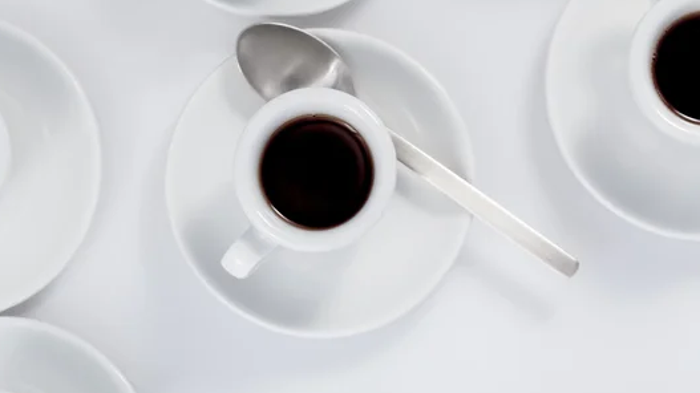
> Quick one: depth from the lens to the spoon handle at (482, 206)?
Around 60.5 centimeters
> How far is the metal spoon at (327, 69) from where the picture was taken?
Around 60.9 centimeters
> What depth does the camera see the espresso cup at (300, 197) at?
Around 60.5 centimeters
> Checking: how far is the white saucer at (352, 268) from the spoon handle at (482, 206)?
Around 5.2 centimeters
